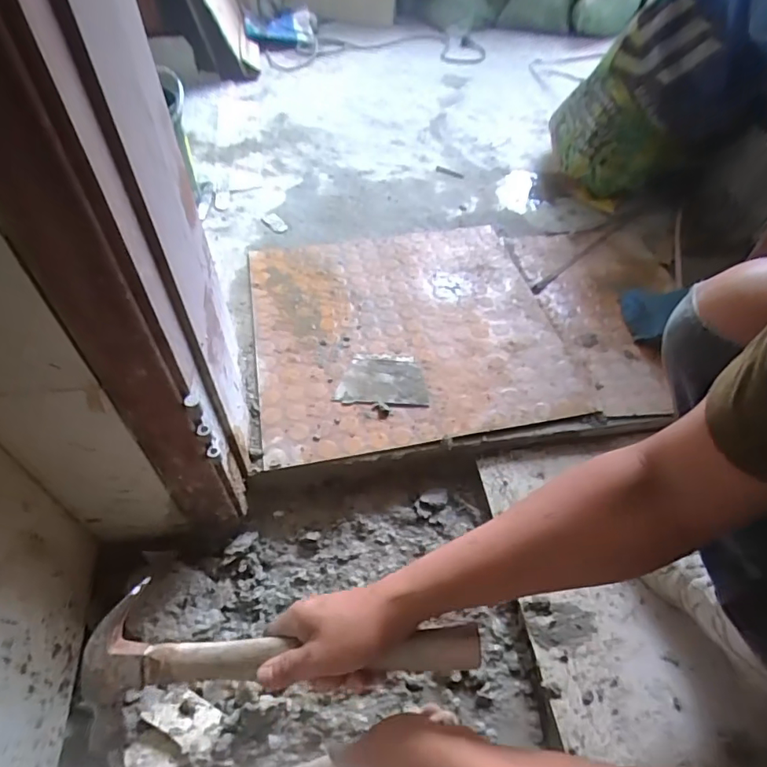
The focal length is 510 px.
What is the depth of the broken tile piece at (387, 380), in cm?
79.5
